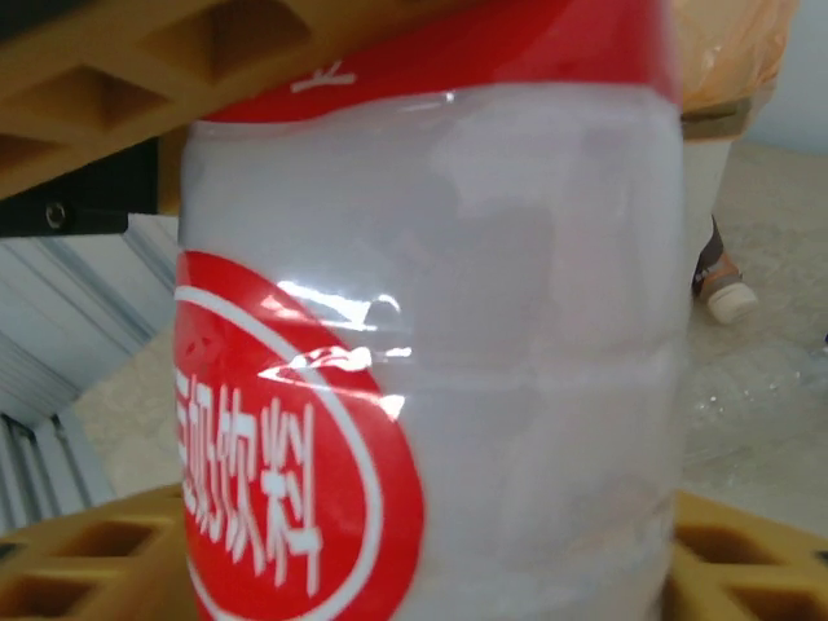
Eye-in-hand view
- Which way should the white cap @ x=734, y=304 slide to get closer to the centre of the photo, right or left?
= left
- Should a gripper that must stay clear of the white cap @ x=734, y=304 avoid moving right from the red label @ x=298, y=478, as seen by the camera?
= yes
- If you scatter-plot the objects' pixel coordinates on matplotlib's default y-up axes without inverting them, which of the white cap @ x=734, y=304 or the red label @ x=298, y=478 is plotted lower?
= the white cap
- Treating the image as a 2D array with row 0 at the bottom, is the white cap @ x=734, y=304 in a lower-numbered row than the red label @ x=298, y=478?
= no
